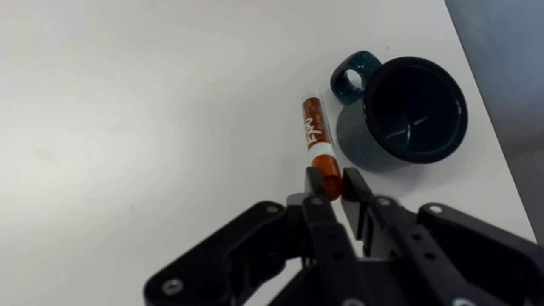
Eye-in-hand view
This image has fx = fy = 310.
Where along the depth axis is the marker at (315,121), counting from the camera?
221 mm
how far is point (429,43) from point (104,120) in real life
409 mm
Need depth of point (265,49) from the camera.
378 mm
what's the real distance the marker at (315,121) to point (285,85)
163 mm
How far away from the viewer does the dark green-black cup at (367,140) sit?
293 mm
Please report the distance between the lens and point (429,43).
410 mm
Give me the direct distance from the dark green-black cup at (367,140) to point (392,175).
99 mm
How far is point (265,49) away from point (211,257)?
326 mm
